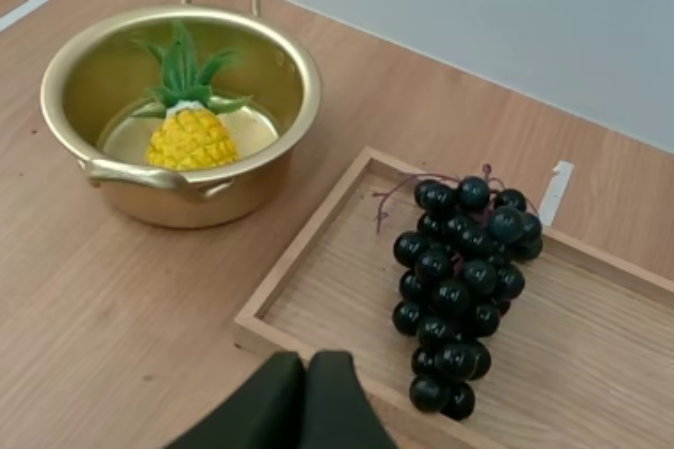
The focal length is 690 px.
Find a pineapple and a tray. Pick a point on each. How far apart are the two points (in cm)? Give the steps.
Pineapple: pixel (190, 126), depth ≈ 41.8 cm
Tray: pixel (650, 375), depth ≈ 39.9 cm
Offset across the image ≈ 31.0 cm
Depth offset = 41.8 - 39.9 = 1.9 cm
Straight-line distance = √(offset across the image² + depth offset²) = √(31.0² + 1.9²) = 31.1 cm
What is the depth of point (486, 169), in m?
0.500
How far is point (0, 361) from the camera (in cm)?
36.4
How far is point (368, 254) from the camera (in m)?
0.431
